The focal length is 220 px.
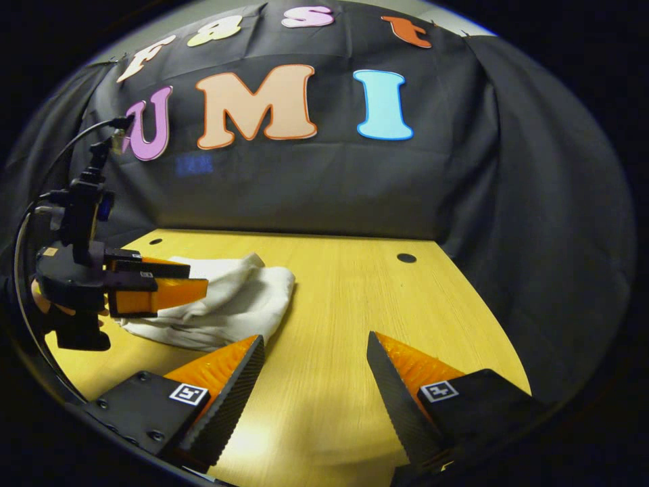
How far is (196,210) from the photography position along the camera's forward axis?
67.9 cm

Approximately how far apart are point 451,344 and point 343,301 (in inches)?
8.60

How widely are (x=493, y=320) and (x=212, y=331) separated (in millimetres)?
498

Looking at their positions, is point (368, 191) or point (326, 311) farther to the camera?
point (368, 191)

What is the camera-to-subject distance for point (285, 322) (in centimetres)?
33.6

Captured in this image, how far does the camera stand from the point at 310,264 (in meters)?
0.533

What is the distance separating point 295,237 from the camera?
69.7 cm

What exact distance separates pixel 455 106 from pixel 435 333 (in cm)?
67.3

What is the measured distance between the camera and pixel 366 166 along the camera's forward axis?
1.882 feet

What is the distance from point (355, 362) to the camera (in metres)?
0.257

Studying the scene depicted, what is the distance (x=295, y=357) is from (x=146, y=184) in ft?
2.758

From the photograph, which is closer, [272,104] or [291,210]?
[272,104]

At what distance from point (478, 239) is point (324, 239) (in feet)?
1.739

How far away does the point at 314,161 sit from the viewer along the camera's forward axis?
1.932 feet

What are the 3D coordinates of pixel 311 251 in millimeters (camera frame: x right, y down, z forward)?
(-34, 27, 597)

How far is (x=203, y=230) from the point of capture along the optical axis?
29.44 inches

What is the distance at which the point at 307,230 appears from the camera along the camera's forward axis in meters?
0.707

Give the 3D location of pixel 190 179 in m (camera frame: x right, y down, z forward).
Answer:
(-0.451, -0.250, 0.604)

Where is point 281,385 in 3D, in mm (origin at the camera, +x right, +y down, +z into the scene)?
(-53, 205, 218)

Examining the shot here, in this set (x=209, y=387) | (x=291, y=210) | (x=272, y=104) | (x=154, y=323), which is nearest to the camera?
(x=209, y=387)

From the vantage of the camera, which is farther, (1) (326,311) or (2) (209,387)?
(1) (326,311)

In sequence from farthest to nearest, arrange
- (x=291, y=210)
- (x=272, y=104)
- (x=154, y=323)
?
(x=291, y=210) > (x=272, y=104) > (x=154, y=323)

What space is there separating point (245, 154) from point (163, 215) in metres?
0.444
